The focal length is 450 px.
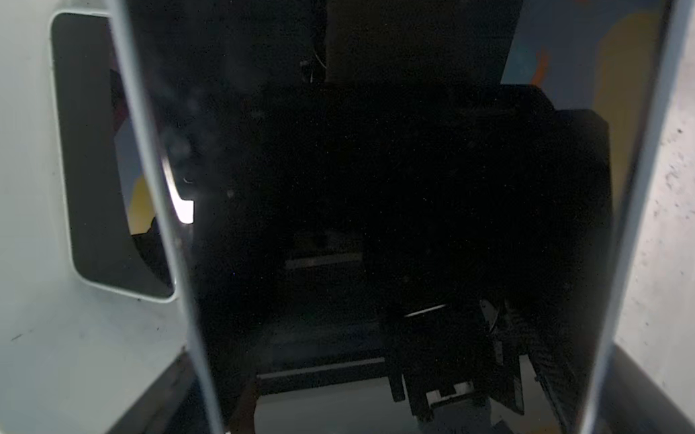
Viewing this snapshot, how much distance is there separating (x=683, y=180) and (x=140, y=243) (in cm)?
26.9

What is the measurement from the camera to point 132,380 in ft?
0.906

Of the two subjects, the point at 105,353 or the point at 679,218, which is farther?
the point at 105,353

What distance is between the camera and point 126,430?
70mm

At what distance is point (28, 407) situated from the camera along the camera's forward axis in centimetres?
25.2

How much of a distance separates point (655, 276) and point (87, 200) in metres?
0.291

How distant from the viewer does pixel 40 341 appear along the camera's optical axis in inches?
10.52

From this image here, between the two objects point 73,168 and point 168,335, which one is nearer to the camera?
point 73,168

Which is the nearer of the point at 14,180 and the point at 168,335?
the point at 14,180

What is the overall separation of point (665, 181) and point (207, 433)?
0.198 m

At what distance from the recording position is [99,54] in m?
0.228

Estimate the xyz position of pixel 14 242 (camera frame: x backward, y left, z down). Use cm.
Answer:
(-25.3, 17.2, 0.9)

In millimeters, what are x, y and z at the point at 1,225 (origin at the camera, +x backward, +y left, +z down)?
(-245, 174, 1)

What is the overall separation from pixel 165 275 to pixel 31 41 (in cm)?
12.9

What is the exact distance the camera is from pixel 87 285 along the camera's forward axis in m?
0.288

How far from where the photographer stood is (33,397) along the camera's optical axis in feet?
0.836

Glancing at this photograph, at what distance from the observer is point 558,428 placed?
0.247 feet
